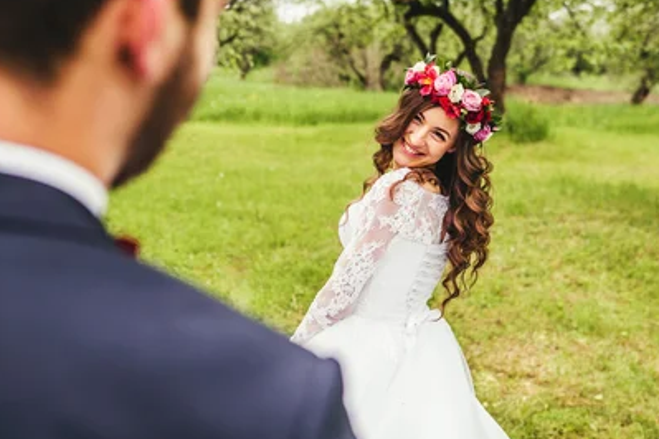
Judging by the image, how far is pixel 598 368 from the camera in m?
5.71

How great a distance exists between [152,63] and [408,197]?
101 inches

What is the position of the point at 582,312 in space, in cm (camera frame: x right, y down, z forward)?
(249, 93, 669)

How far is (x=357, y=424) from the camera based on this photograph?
286 cm

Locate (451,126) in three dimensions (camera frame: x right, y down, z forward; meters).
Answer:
(0.63, -0.49, 3.49)

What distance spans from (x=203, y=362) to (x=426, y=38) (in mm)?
33140

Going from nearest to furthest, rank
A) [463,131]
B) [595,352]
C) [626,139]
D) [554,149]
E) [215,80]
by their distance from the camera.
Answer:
[463,131] < [595,352] < [554,149] < [626,139] < [215,80]

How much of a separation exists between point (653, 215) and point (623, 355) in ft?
15.4

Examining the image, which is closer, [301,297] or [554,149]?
[301,297]

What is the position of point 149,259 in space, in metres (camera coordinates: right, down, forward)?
(-2.11, 0.47, 7.42)

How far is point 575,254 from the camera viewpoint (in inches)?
329

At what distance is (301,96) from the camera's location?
22.9m

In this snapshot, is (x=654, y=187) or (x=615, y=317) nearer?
(x=615, y=317)

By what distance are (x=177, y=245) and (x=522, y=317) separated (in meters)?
4.02

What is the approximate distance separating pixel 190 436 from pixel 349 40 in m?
33.9

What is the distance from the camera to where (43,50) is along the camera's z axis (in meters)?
0.68

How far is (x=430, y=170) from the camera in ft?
11.5

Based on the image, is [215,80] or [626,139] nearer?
[626,139]

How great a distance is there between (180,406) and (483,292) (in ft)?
22.1

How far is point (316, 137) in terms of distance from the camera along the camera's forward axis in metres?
16.1

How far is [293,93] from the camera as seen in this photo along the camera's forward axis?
2409 cm

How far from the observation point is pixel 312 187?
35.9ft

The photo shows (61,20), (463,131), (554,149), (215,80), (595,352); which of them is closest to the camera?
(61,20)
